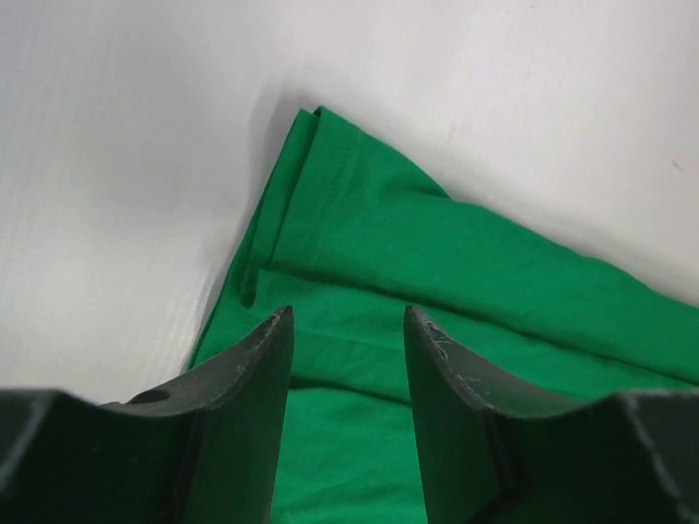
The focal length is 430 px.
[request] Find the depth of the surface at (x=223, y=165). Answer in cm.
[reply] The depth is 18.8 centimetres.
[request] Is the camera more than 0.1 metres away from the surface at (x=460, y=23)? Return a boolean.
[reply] true
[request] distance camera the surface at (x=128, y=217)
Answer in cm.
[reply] 18.2 centimetres.
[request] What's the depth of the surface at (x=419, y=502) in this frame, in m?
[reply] The surface at (x=419, y=502) sits about 0.250 metres away.
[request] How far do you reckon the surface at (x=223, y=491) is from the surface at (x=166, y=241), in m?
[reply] About 0.139 metres, straight-line.
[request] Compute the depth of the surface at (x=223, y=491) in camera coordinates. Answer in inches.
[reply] 2.8 inches from the camera.
